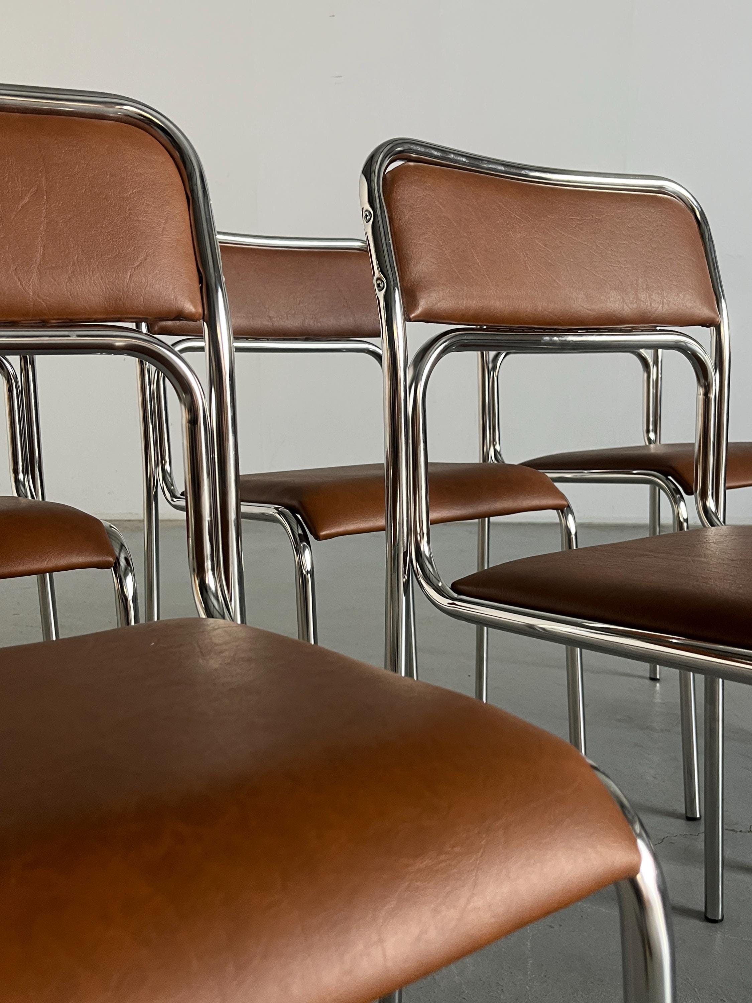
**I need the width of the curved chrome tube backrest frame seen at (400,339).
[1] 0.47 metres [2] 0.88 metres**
[1] 0.47 metres

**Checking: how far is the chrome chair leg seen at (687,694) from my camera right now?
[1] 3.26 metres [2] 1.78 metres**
[2] 1.78 metres

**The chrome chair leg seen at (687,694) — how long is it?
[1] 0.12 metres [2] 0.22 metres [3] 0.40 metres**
[3] 0.40 metres

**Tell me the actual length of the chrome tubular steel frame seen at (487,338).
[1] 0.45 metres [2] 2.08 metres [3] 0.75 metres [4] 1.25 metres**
[3] 0.75 metres

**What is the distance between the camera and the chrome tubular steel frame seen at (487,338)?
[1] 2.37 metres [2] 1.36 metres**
[2] 1.36 metres

